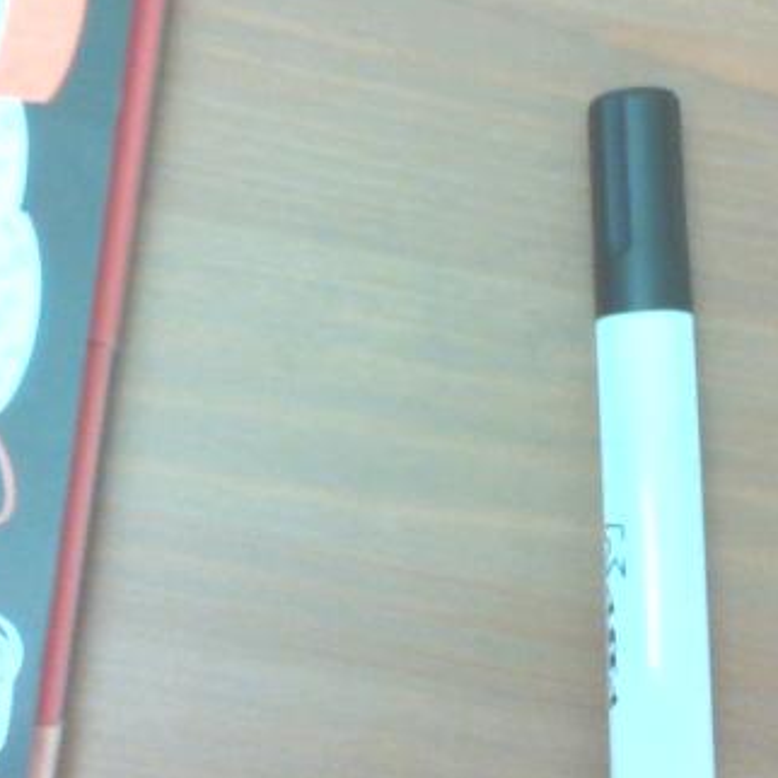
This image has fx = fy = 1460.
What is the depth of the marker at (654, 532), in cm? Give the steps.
Actual size ≈ 1.4 cm
Endpoints: (604, 534), (701, 531)
Size in the image = √((701 - 604)² + (534 - 531)²) = 97 px
Distance = focal length · actual size / size in the image = 1460 · 1.4 / 97 = 21.1 cm
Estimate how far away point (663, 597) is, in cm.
20.9
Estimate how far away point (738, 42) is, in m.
0.23
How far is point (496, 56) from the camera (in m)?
0.23
